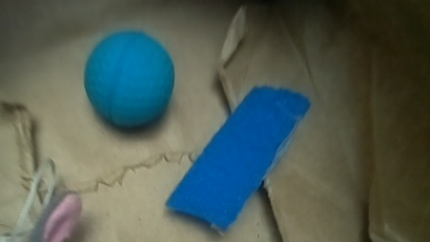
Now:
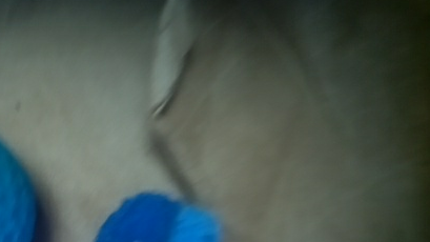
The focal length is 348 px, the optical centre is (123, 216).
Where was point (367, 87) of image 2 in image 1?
[336, 72]
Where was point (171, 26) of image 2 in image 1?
[235, 24]
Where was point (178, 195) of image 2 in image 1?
[224, 112]
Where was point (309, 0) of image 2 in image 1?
[310, 22]
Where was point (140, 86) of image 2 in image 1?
[212, 54]
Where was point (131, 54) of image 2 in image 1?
[210, 37]
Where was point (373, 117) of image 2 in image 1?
[338, 89]
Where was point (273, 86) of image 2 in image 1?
[284, 66]
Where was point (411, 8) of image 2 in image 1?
[361, 31]
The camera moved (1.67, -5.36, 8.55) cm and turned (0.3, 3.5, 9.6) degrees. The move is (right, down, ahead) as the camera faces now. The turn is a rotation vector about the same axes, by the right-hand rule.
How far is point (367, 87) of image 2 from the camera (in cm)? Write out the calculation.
Match in image 1: (336, 72)
Lens distortion: too large to triangulate
Depth ≈ 9.4 cm
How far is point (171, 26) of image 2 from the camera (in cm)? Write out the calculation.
Match in image 1: (235, 24)
Lens distortion: too large to triangulate
Depth ≈ 7.7 cm
